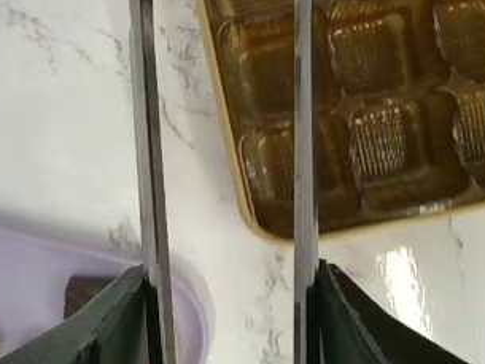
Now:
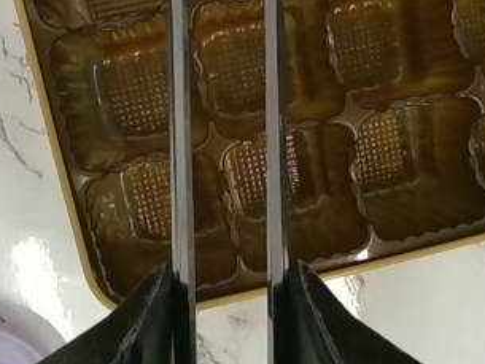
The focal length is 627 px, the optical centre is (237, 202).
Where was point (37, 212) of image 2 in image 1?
[188, 176]
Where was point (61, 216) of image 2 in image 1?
[207, 181]
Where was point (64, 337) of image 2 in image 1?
[206, 283]
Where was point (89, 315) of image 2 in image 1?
[228, 264]
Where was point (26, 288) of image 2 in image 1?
[177, 240]
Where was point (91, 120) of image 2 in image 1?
[243, 93]
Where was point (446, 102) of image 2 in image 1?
out of view
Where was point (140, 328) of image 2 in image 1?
on the gripper
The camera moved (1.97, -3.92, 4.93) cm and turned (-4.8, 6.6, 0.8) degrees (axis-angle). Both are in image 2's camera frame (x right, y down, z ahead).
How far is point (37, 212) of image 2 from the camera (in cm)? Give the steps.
Same point in image 1: (188, 176)
Lens distortion: small
Without the rotation = (188, 176) rotated by (4.8, -6.6, -0.8) degrees = (113, 123)
Parallax in y = 123 - 212 = -89 px
Pixels from centre = 123 - 202 = -79 px
Depth = (focal length · move down - pixels from centre · move ahead) / parallax = (627 · (-3.92) - (-79) · 4.93) / (-89) = (-2457.84 - (-389.47)) / (-89) = -2068.37 / (-89) = 23.2 cm
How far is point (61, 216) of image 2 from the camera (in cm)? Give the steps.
Same point in image 1: (207, 181)
Lens distortion: small
Without the rotation = (207, 181) rotated by (4.8, -6.6, -0.8) degrees = (133, 128)
Parallax in y = 128 - 216 = -88 px
Pixels from centre = 128 - 202 = -74 px
Depth = (focal length · move down - pixels from centre · move ahead) / parallax = (627 · (-3.92) - (-74) · 4.93) / (-88) = (-2457.84 - (-364.82)) / (-88) = -2093.02 / (-88) = 23.8 cm
